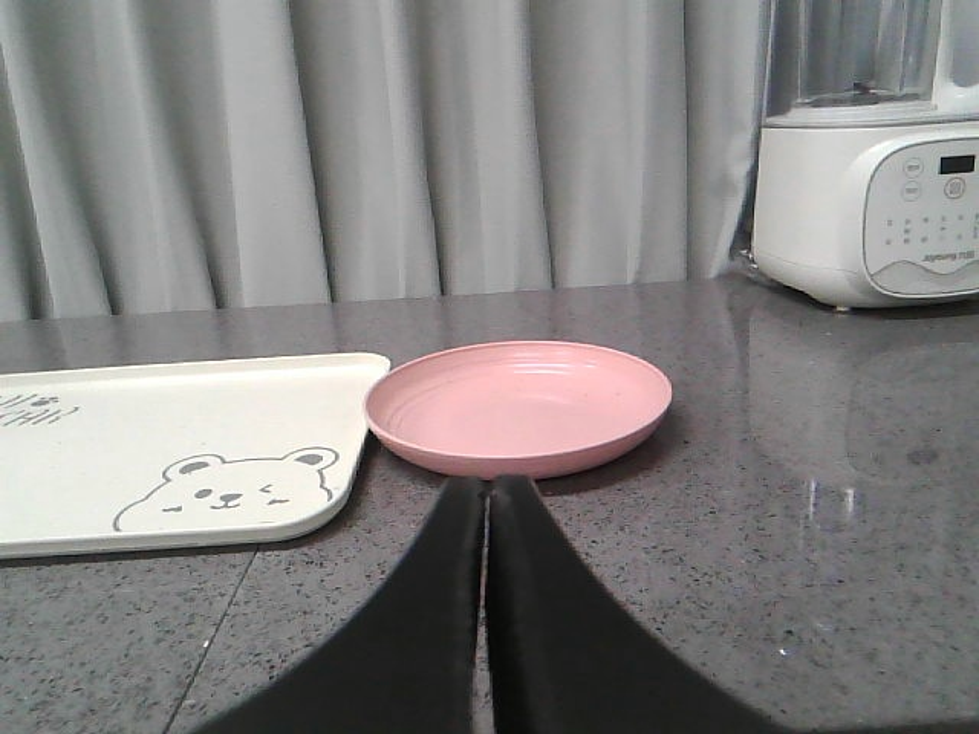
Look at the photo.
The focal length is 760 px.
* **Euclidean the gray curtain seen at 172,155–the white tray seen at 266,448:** 47 cm.
